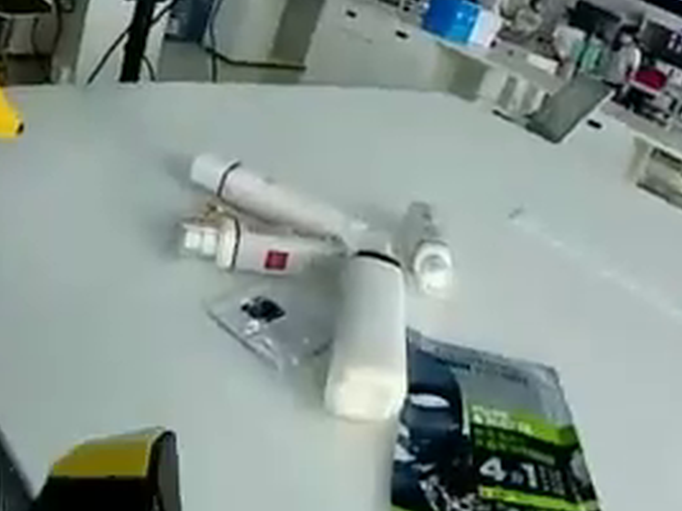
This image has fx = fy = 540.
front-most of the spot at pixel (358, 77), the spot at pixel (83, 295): spot at pixel (83, 295)
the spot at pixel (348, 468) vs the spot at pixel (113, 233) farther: spot at pixel (113, 233)
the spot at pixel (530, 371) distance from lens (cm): 35.4
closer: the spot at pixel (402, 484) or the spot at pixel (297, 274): spot at pixel (402, 484)
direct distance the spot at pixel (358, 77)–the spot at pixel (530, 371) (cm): 284.0
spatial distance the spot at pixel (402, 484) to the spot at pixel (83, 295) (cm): 21.0
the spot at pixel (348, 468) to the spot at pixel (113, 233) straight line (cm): 23.0
